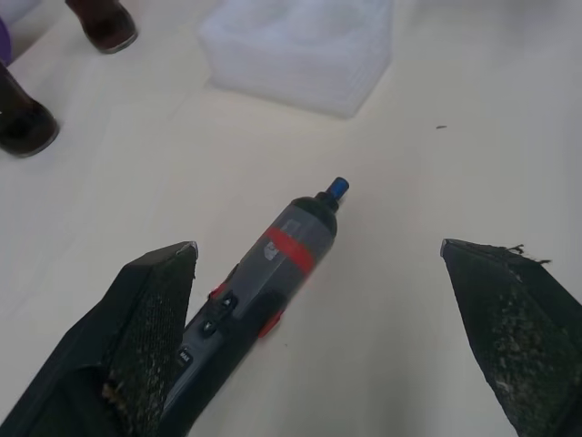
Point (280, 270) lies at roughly 189 millimeters from the camera.
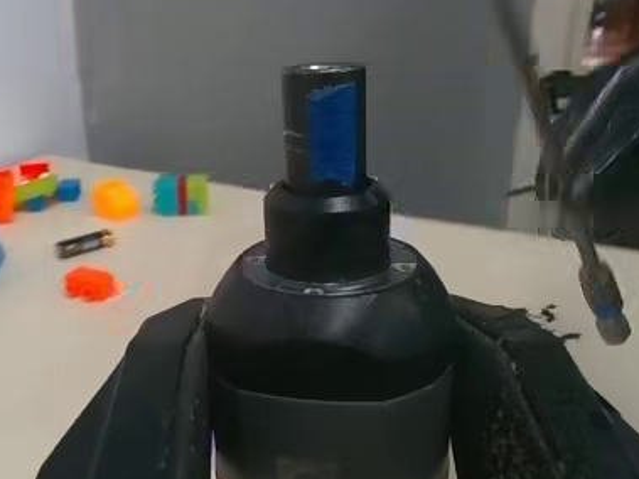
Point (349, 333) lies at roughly 78 millimeters from the camera.
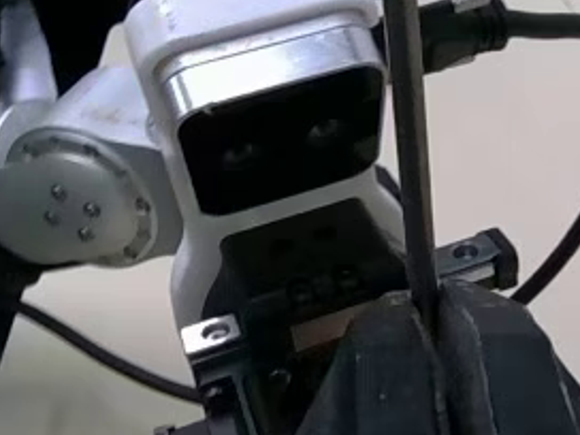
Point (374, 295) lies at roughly 171 millimeters from the camera.
